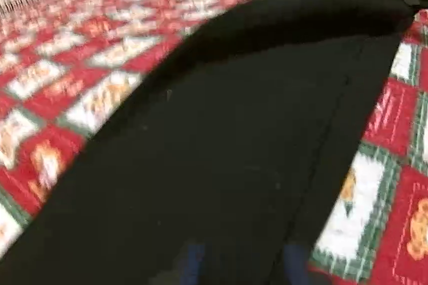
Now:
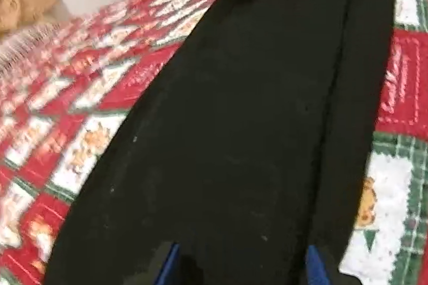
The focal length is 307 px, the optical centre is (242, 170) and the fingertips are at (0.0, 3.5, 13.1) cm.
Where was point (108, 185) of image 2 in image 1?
[128, 135]
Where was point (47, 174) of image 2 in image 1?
[58, 110]
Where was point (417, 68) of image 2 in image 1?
[399, 107]
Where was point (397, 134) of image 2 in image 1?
[377, 144]
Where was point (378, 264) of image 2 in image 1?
[352, 227]
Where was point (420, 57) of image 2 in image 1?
[403, 100]
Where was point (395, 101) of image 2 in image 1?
[379, 124]
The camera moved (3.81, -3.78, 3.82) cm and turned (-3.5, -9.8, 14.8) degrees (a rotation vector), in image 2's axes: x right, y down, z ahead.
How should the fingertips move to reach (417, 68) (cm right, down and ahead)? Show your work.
Match in image 1: (399, 107)
Lens distortion: significant, but it mostly cancels in the depth
Corrected for the turn = (399, 107) rotated by (3.5, 9.8, -14.8) degrees = (448, 29)
Shift in y = 29 - 68 = -39 px
Pixels from centre = 29 - 170 = -141 px
Depth = (focal length * move down - pixels from centre * move ahead) / shift = (307 * (-3.78) - (-141) * 3.82) / (-39) = (-1160.46 - (-538.62)) / (-39) = -621.84 / (-39) = 15.9 cm
Right of the camera ~ 10.7 cm
Down from the camera ~ -6.3 cm
From the fingertips = (right, down, depth) - fingertips = (10.7, -6.3, 15.9) - (0.0, 3.5, 13.1) = (10.7, -9.8, 2.8) cm
Between the fingers? no
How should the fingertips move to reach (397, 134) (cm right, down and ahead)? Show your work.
Match in image 1: (377, 144)
Lens distortion: significant, but it mostly cancels in the depth
Corrected for the turn = (377, 144) rotated by (3.5, 9.8, -14.8) degrees = (431, 77)
Shift in y = 77 - 134 = -57 px
Pixels from centre = 77 - 170 = -93 px
Depth = (focal length * move down - pixels from centre * move ahead) / shift = (307 * (-3.78) - (-93) * 3.82) / (-57) = (-1160.46 - (-355.26)) / (-57) = -805.2 / (-57) = 14.1 cm
Right of the camera ~ 7.9 cm
Down from the camera ~ -1.8 cm
From the fingertips = (right, down, depth) - fingertips = (7.9, -1.8, 14.1) - (0.0, 3.5, 13.1) = (7.9, -5.3, 1.0) cm
Between the fingers? no
